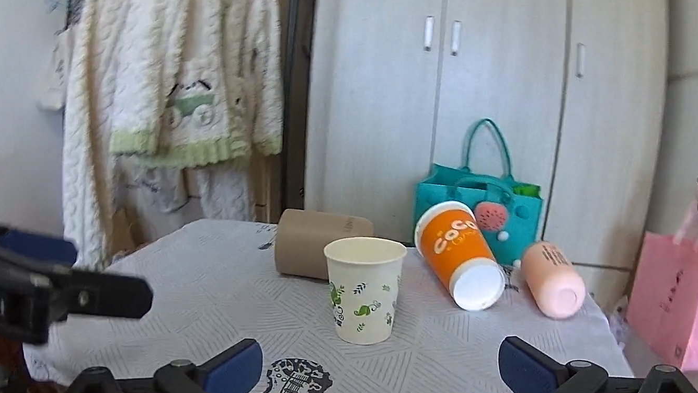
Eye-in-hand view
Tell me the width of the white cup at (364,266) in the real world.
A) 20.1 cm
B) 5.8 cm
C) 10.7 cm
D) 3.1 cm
B)
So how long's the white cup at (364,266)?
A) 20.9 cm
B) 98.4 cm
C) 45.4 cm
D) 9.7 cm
D)
